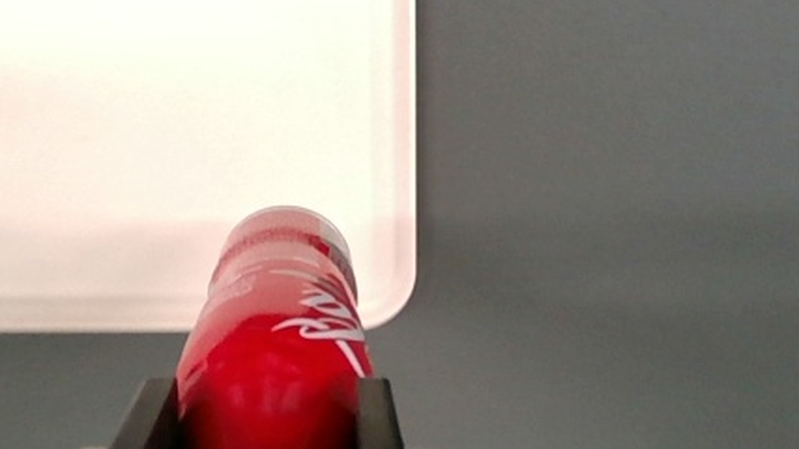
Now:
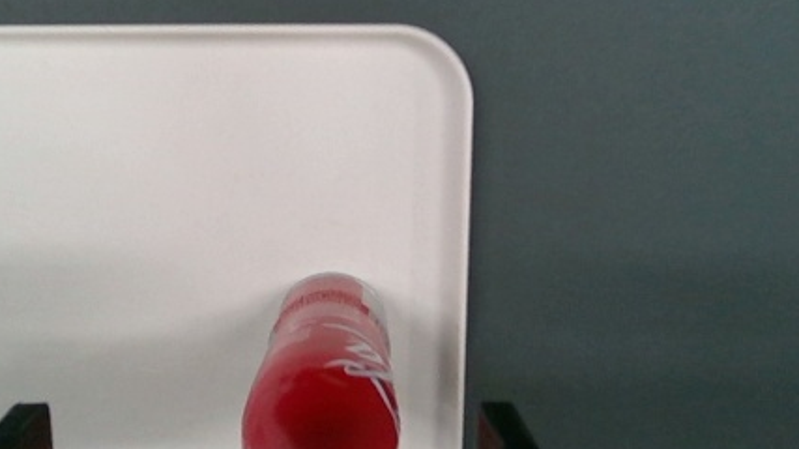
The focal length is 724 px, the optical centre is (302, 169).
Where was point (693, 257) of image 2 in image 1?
[607, 38]
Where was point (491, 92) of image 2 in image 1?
out of view
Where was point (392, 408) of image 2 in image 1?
moved
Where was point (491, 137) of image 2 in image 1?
out of view
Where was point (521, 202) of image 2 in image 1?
out of view
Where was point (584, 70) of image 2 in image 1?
out of view
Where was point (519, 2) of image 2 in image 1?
out of view
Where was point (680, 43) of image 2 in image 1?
out of view
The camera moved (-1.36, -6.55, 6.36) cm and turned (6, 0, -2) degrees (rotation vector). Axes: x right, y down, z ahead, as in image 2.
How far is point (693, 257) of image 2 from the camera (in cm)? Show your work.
Match in image 1: (607, 38)
Lens distortion: small
With the camera's turn undone = (607, 38) rotated by (-6, 0, 2) degrees = (606, 126)
Disparity in y = 126 - 257 = -131 px
Pixels from centre = 126 - 169 = -43 px
Depth = (focal length * move down - pixels from centre * move ahead) / disparity = (724 * (-6.55) - (-43) * 6.36) / (-131) = (-4742.2 - (-273.48)) / (-131) = -4468.72 / (-131) = 34.1 cm
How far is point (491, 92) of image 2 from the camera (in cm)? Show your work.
Match in image 1: out of view, so can't triangulate
Estimated depth ≈ 33.0 cm
